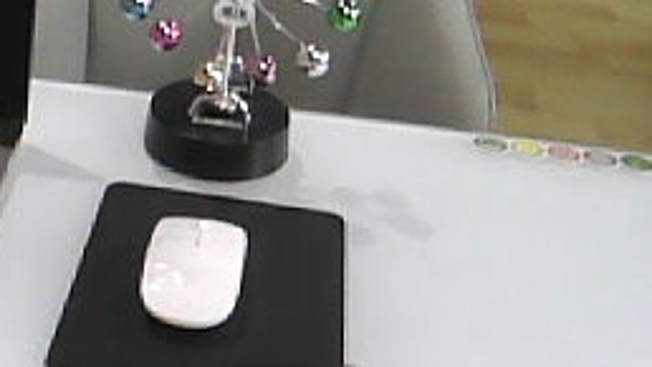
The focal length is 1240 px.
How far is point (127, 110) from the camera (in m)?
0.949
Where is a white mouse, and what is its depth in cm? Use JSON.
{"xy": [195, 256], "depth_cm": 74.1}
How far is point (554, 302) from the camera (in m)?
0.778
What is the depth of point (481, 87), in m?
1.011
